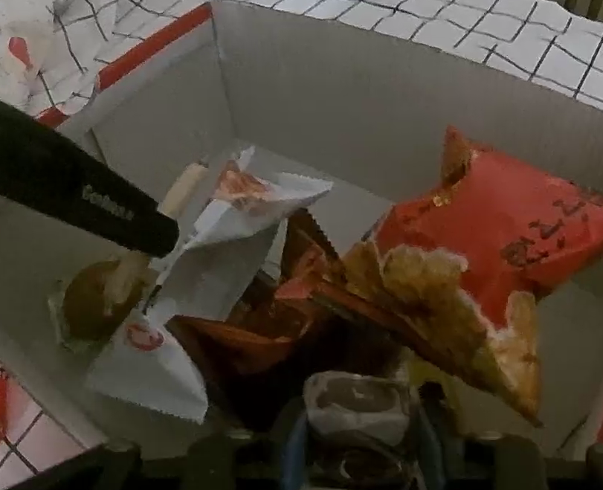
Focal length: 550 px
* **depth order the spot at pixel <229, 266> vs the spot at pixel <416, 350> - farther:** the spot at pixel <229, 266>
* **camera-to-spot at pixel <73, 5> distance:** 53.6 centimeters
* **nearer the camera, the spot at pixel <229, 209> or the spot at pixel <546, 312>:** the spot at pixel <229, 209>
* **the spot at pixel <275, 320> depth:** 21.3 centimeters
